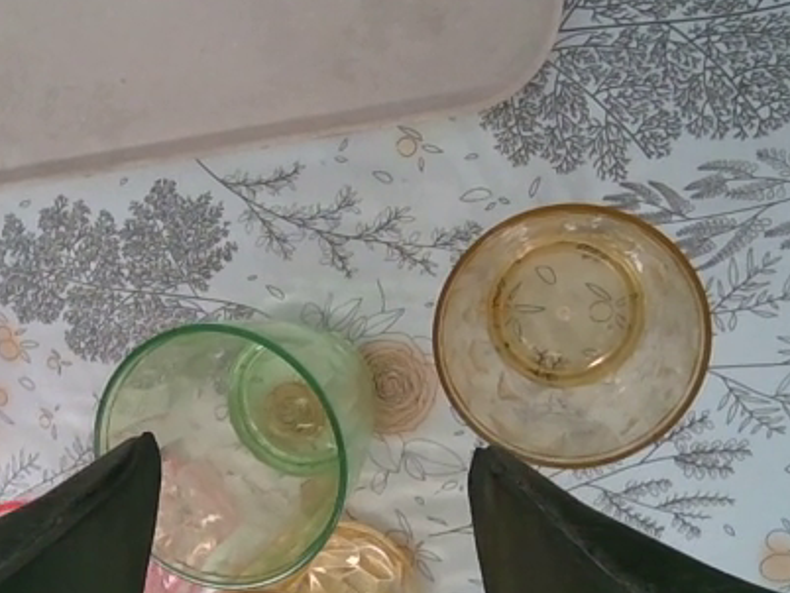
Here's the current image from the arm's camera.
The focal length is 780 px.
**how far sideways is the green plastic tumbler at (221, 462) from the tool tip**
Left 42 millimetres

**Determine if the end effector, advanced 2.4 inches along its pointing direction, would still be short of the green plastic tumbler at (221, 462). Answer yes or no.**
Yes

